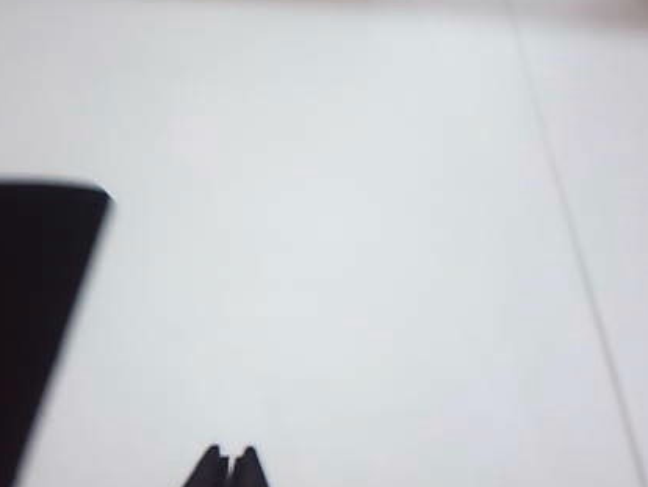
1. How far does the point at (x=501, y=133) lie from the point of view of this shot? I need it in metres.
0.487 metres.
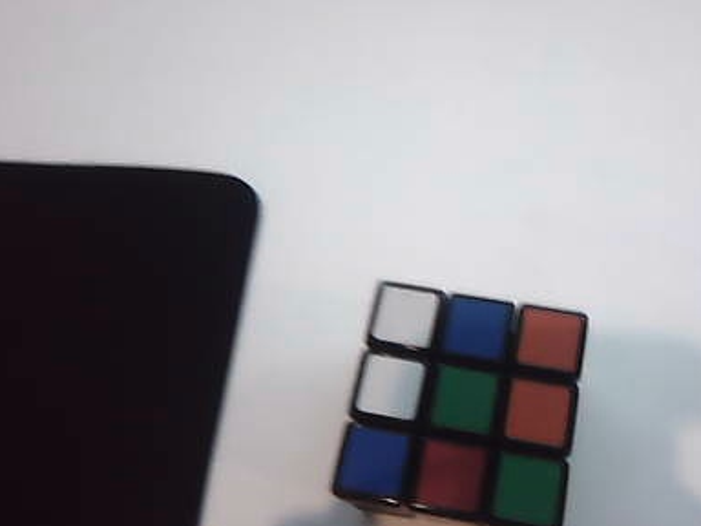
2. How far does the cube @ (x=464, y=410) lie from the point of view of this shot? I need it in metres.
0.205 metres.
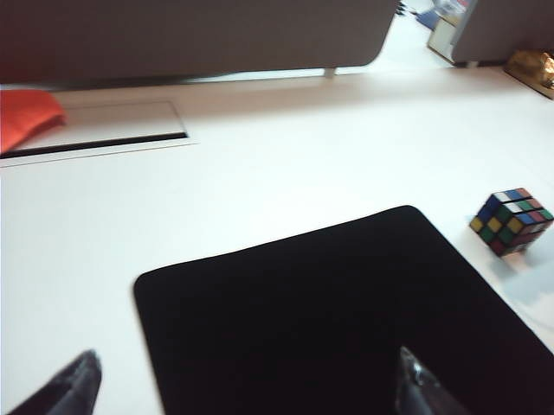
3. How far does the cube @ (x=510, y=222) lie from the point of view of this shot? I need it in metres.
0.468 metres.
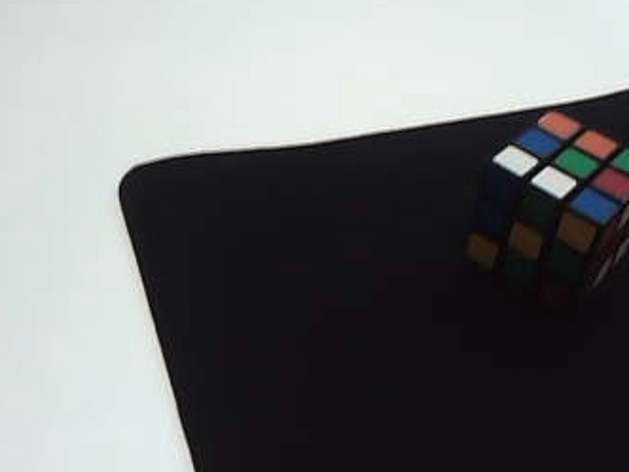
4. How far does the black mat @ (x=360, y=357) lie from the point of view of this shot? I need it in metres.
0.358 metres.
